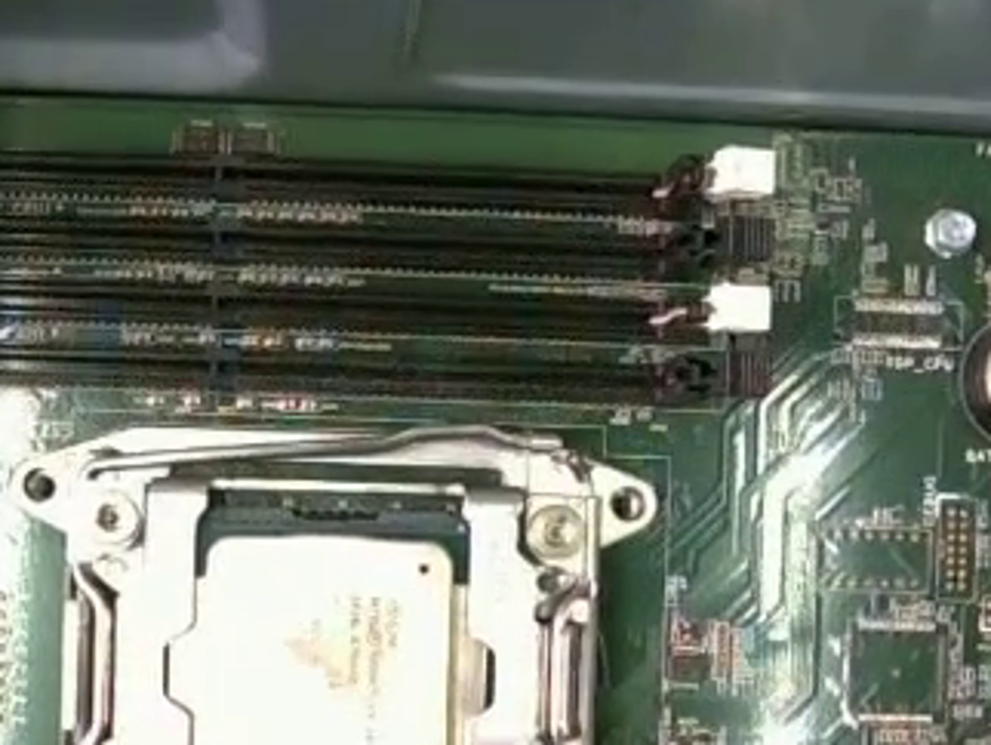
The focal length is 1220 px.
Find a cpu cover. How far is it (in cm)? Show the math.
Pixel: (512, 675)
Edge pixels: (69, 666), (592, 676)
Span in the image = sqrt((592 - 69)^2 + (676 - 666)^2) = 523 px
True span ≈ 8.2 cm
Distance = focal length * true span / span in the image = 1220 * 8.2 / 523 = 19.1 cm
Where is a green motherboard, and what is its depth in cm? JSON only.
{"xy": [866, 709], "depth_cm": 19.8}
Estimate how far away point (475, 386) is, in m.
0.193
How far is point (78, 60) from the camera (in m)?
0.190
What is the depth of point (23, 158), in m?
0.191
